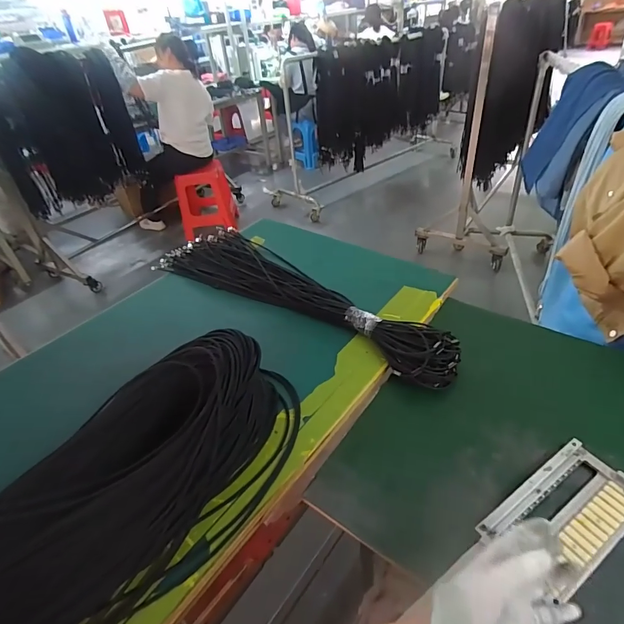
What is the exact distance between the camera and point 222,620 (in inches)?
29.53

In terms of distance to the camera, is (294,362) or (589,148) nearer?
(294,362)

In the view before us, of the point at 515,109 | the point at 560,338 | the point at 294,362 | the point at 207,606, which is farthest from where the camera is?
the point at 515,109

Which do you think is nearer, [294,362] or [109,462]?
[109,462]

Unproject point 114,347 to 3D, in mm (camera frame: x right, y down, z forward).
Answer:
(-517, 92, 1034)

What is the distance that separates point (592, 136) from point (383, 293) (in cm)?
75.3

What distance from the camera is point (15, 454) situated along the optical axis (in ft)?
2.827

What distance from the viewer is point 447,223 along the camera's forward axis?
231.3cm

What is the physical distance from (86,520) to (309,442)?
290 millimetres

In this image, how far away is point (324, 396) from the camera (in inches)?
24.76

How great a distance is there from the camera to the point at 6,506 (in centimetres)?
49.1

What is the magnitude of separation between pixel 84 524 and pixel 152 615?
0.131 metres

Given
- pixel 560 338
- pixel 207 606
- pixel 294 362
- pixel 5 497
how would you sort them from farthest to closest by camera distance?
pixel 294 362 > pixel 207 606 > pixel 560 338 > pixel 5 497

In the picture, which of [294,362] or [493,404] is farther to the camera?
[294,362]

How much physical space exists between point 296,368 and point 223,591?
44.9 centimetres

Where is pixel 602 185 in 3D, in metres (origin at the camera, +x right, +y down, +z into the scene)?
(0.592, -0.258, 0.785)

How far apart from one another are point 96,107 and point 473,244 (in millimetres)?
2404

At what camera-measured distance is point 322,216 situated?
109.21 inches

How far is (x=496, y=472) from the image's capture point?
20.66 inches

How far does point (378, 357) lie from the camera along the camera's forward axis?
2.242ft

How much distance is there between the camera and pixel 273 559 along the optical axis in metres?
0.838

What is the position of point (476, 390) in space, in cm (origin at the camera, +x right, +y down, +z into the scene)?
(27.1, 12.9, 64.4)

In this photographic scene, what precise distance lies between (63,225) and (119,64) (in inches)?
40.01
